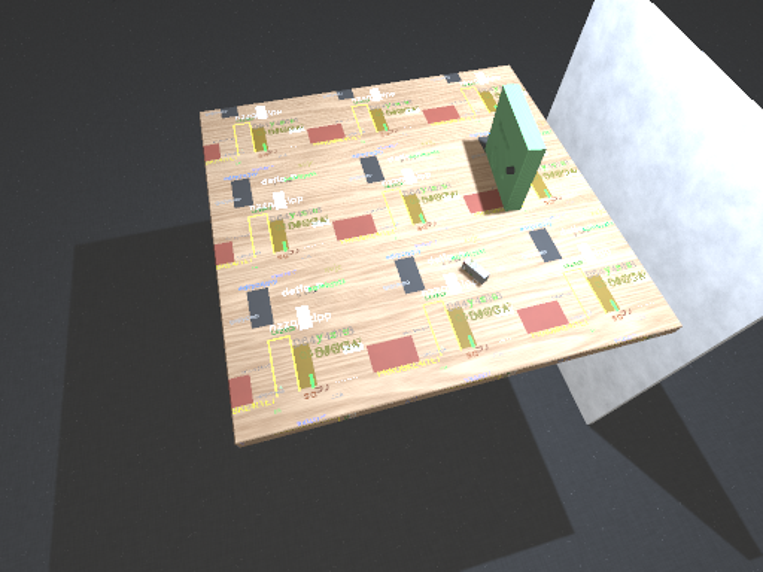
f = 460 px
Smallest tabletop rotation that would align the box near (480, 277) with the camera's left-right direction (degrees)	46°
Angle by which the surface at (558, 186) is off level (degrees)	0°
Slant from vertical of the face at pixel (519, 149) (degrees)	1°
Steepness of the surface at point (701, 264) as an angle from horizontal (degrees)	90°
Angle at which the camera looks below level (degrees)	59°
